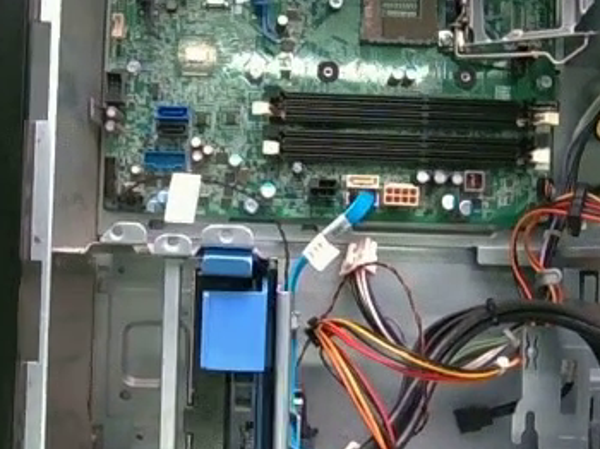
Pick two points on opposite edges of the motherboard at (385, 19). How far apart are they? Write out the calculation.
True size ≈ 24.3 cm
Opposite edges: (111, 13), (573, 24)
Size in pixels = √((573 - 111)² + (24 - 13)²) = 462 px
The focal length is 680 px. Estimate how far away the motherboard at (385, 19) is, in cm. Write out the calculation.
Distance from the camera = focal length × true size / size in pixels = 680 × 24.3 / 462 = 35.8 cm
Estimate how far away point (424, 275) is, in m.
0.376
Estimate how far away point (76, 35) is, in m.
0.318
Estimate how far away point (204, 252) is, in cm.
22.5
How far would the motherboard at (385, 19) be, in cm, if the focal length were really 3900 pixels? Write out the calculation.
Distance from the camera = focal length × true size / size in pixels = 3900 × 24.3 / 462 = 205.1 cm
